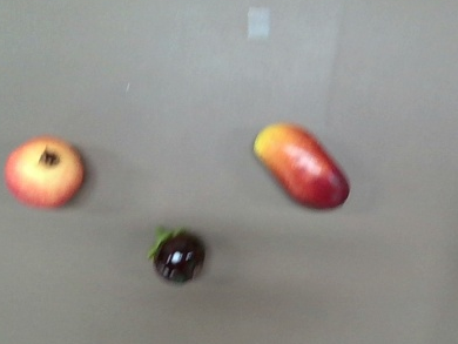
Operator: To stop the long red-yellow mango-like fruit at [290, 153] from being pushed sideways into the apple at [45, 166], which side of the long red-yellow mango-like fruit at [290, 153] should a stopper go on, left or right, as the camera sees it?
Robot: left
Operator: If you extend the line from the small dark glossy fruit at [179, 250] through the long red-yellow mango-like fruit at [290, 153] beyond the long red-yellow mango-like fruit at [290, 153], does it keep heading right or left horizontally?
Robot: right
Operator: Rotate the picture so its left edge becomes the top. Is the apple now above or below the small dark glossy fruit at [179, 250]?
Robot: above
